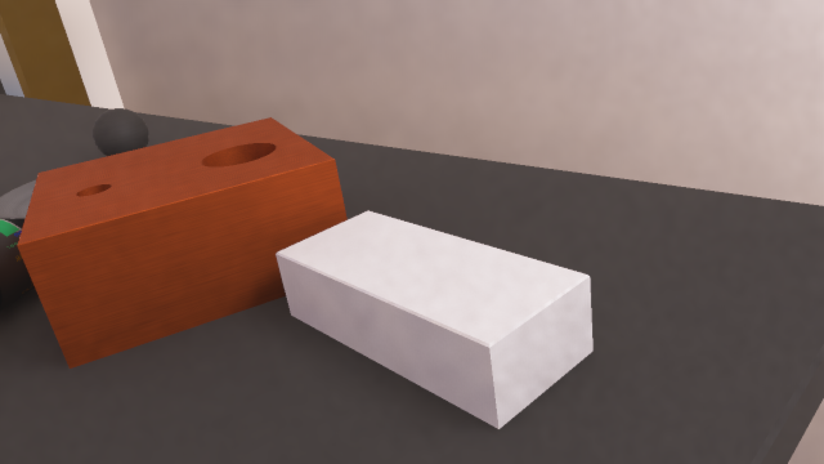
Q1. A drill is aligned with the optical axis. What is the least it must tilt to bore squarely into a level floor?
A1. 67 deg

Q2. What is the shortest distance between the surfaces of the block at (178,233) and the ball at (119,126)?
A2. 270mm

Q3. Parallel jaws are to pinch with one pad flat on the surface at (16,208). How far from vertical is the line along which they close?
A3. 28 deg

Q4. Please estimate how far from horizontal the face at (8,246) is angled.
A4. 60 deg

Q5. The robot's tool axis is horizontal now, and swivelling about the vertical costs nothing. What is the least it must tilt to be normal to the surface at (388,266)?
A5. 90 deg

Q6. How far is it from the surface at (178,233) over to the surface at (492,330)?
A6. 181mm

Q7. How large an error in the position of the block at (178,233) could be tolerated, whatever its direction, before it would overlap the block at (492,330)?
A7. 10mm

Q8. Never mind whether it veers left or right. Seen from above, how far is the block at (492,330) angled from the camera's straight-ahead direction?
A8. 39 deg

